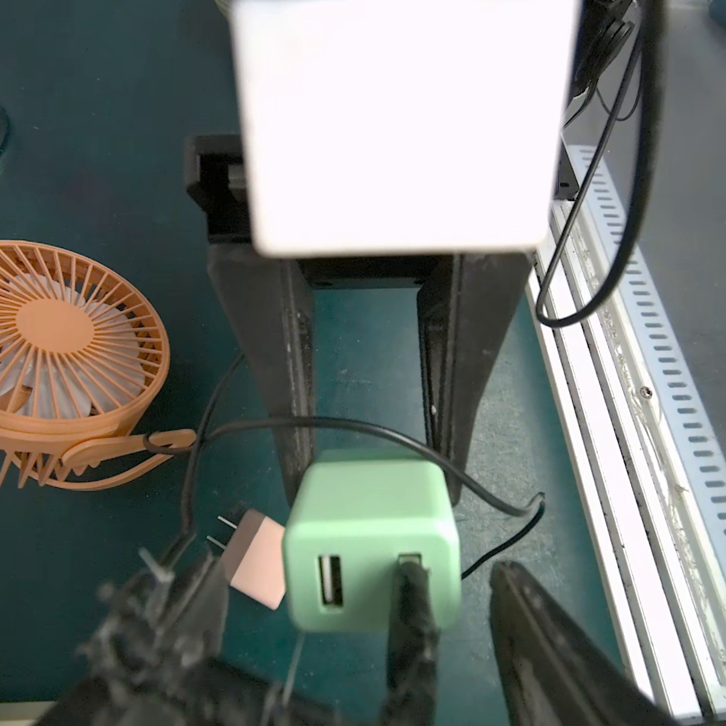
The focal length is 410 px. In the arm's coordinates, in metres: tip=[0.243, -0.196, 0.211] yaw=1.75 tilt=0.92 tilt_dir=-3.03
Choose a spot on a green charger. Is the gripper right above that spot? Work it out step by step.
Green charger: pixel (372, 540)
Where the gripper would land: (359, 582)
Gap right in the image ≈ 0.002 m
Gap up in the image ≈ 0.008 m
Image right, in the arm's axes = (cos(yaw), sin(yaw)) = (cos(1.75), sin(1.75)) = (-0.178, 0.984)
Image up, in the arm's axes = (-sin(yaw), cos(yaw)) = (-0.984, -0.178)
Move = gap right × image right + gap up × image up = 0.002 × (-0.178, 0.984) + 0.008 × (-0.984, -0.178) = (-0.008, 0.001) m
Target = tip + move = (0.243, -0.196) + (-0.008, 0.001) = (0.235, -0.195) m
Distance to move = √((-0.008)² + 0.001²) = 0.008 m
Lined up (within 0.02 m)? 0.008 < 0.02, so yes
